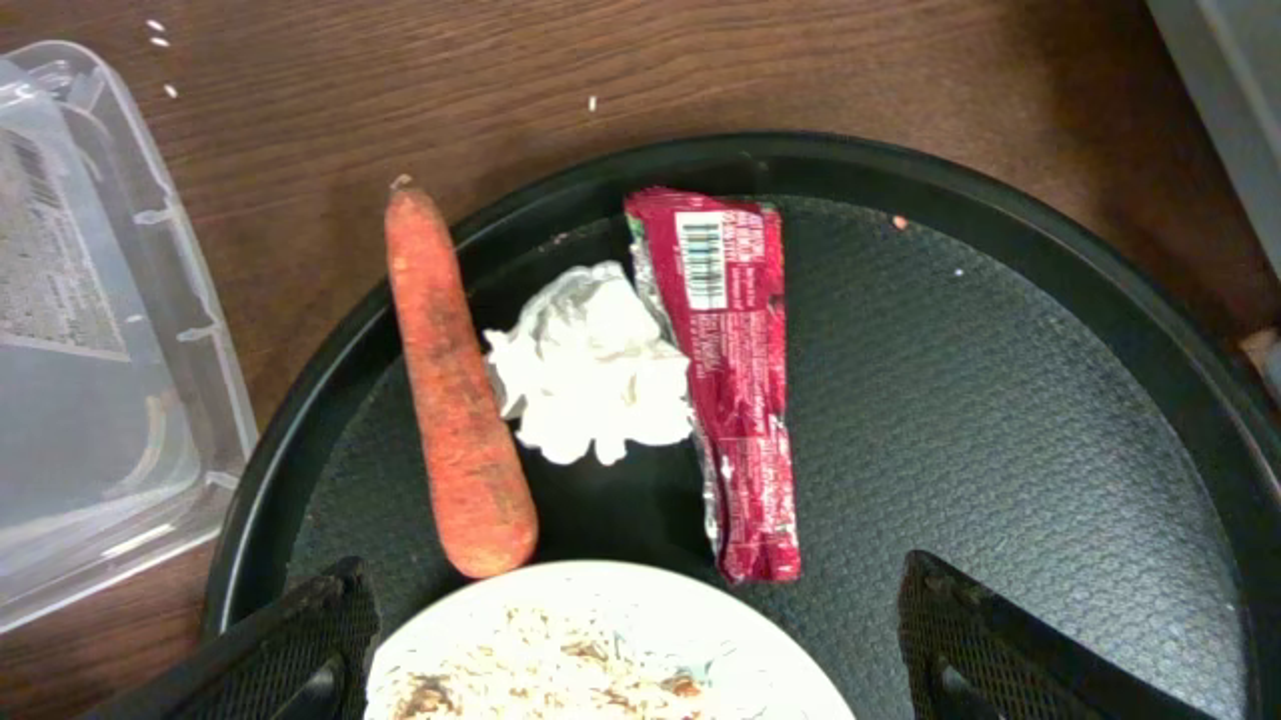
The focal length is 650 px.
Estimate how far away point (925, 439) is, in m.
0.225
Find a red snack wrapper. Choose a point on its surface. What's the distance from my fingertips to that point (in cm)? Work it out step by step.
Where the fingertips would meet: at (635, 591), depth ~ 9.5 cm
Red snack wrapper: at (709, 241), depth ~ 22.1 cm
Forward = object depth - fingertip depth = 22.1 - 9.5 = 12.6 cm
Right of the fingertips ~ 2.4 cm
Down from the fingertips ~ -7.5 cm
Straight-line distance = sqrt(forward**2 + right**2 + down**2) = sqrt(12.6**2 + 2.4**2 + (-7.5)**2) = 14.9 cm
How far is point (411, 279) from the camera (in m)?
0.199
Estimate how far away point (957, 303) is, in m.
0.228
